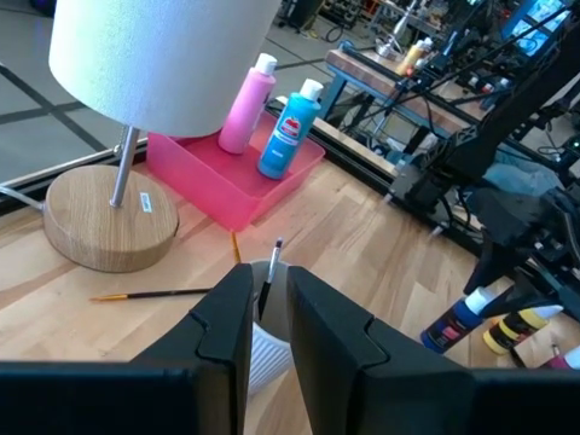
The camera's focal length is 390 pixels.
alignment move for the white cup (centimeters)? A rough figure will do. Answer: right: 2, down: 13
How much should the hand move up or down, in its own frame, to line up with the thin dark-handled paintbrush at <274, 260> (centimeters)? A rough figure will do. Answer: down: 9
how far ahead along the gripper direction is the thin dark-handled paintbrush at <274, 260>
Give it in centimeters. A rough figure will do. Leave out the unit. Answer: 20
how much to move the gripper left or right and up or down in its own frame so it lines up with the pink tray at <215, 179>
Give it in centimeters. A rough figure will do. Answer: left: 3, down: 6
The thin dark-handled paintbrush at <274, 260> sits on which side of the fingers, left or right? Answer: right
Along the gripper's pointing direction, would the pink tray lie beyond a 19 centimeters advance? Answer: Yes
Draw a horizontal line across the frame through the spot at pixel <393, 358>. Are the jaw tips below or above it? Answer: Above
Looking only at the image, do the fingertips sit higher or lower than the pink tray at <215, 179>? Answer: Lower
